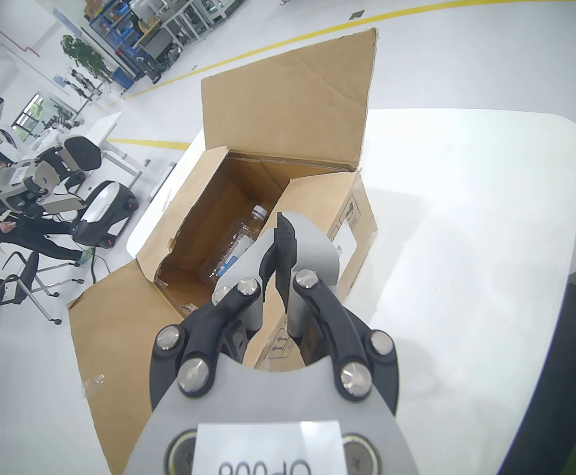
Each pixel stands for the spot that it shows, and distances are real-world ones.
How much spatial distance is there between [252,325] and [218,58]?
398.8 cm

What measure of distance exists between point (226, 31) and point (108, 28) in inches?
104.52

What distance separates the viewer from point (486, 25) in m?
1.08

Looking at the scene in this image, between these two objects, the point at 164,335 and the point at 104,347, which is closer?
the point at 164,335

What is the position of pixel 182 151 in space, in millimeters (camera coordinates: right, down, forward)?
(-1031, -829, 2287)

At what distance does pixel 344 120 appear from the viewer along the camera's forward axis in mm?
212

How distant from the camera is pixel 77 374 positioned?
1.55m

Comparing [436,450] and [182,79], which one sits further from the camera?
[182,79]

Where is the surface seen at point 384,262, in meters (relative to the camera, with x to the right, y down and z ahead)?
(0.159, 0.051, 0.319)

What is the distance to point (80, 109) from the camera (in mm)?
4739

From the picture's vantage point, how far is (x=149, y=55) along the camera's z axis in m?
4.08

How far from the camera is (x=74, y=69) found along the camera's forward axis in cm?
417.1

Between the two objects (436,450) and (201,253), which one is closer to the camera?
(436,450)

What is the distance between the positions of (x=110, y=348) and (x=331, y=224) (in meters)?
0.28

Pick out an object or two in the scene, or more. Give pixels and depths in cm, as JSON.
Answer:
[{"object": "bottle", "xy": [238, 243], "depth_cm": 41.3}]

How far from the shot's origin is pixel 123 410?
0.615ft

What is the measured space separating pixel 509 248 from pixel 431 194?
4.80 inches

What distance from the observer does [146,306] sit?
10.82 inches
